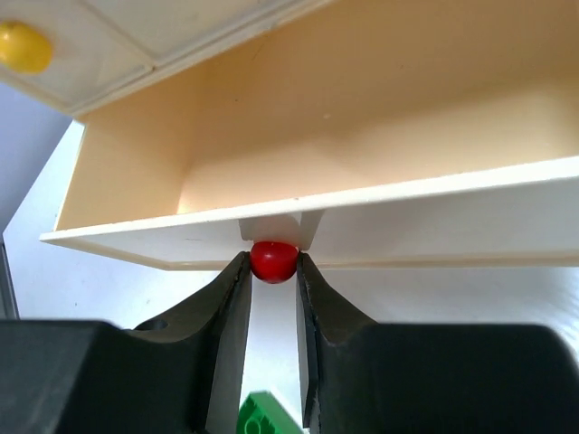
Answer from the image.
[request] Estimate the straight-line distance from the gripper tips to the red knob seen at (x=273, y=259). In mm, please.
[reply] 15mm
